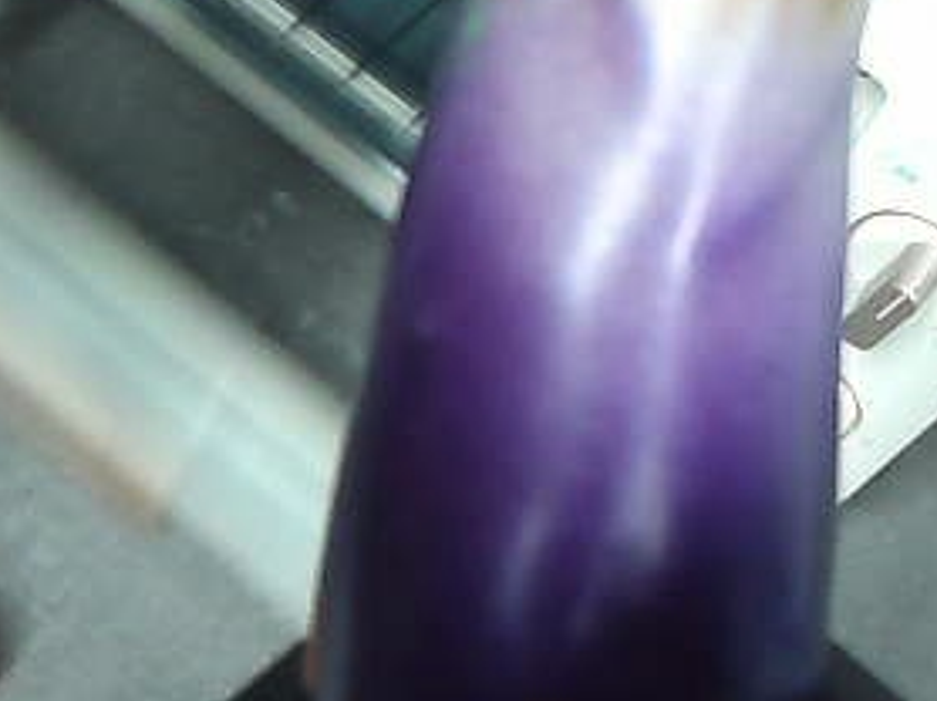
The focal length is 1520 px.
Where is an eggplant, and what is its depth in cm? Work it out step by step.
Location: (571, 615)
Edges: (382, 316), (837, 334)
Apparent span = sqrt((837 - 382)**2 + (334 - 316)**2) = 455 px
Real span ~ 2.7 cm
Depth = focal length * real span / apparent span = 1520 * 2.7 / 455 = 9.0 cm
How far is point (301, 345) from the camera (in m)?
0.502
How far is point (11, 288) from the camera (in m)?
0.486
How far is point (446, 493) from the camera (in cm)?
8.6
